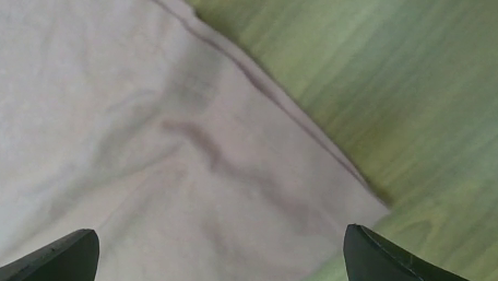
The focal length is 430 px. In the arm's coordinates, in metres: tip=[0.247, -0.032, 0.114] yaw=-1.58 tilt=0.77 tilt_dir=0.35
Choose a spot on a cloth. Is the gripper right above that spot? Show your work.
Cloth: at (61, 97)
Going straight down, the gripper lands at: (281, 192)
Offset right in the image ~ -0.137 m
Offset up in the image ~ 0.054 m
Image right, in the arm's axes = (cos(yaw), sin(yaw)) = (cos(-1.58), sin(-1.58)) = (-0.009, -1.000)
Image up, in the arm's axes = (-sin(yaw), cos(yaw)) = (1.000, -0.009)
Move = offset right * image right + offset up * image up = -0.137 * (-0.009, -1.000) + 0.054 * (1.000, -0.009) = (0.055, 0.137) m
Target = tip + move = (0.247, -0.032) + (0.055, 0.137) = (0.302, 0.105) m
Length of the move = sqrt(0.055**2 + 0.137**2) = 0.148 m
Lined up (within 0.02 m)? 0.148 >= 0.02, so no
